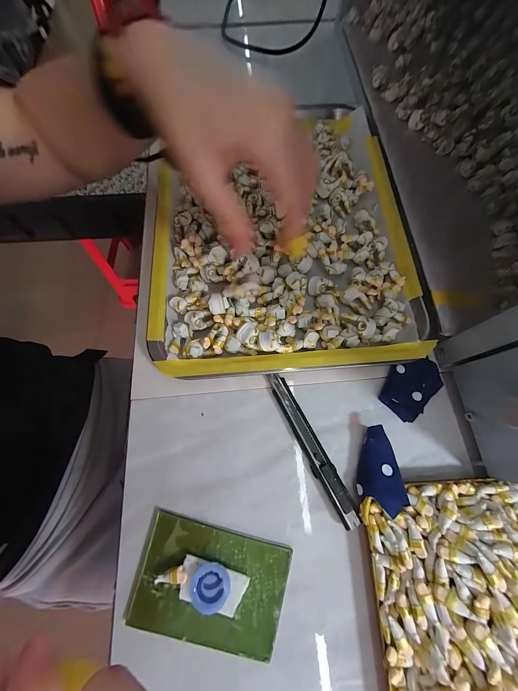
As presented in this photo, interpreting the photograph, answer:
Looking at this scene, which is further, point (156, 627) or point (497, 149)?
point (497, 149)

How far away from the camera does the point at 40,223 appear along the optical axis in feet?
1.837

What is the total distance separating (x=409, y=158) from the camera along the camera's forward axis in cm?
29.1

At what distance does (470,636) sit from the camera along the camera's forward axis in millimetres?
149

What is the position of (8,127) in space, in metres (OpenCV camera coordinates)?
(-0.208, -0.181, 0.208)

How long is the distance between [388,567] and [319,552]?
0.047 metres

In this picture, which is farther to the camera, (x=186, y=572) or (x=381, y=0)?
(x=381, y=0)

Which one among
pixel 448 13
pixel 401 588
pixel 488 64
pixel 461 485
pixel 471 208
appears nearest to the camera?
pixel 401 588

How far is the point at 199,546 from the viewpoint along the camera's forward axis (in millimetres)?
185

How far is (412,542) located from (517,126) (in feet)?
1.454

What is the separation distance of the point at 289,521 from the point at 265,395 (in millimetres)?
99

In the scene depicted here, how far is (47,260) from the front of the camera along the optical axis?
0.973 metres

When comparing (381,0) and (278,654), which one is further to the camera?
(381,0)

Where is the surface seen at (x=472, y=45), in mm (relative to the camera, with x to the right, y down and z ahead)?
(307, -430, 358)

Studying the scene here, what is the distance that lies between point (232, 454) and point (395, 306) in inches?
7.85

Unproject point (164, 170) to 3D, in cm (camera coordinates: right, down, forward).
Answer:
(-10.7, -19.9, 28.4)

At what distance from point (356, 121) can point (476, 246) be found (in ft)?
0.723

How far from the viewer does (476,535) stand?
0.562 feet

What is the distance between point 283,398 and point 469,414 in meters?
0.150

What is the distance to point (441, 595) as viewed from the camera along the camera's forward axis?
0.158 metres

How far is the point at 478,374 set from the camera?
193mm

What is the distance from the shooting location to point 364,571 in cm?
18.1

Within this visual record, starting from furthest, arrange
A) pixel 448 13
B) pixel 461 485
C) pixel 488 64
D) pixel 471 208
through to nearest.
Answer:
pixel 448 13, pixel 488 64, pixel 471 208, pixel 461 485
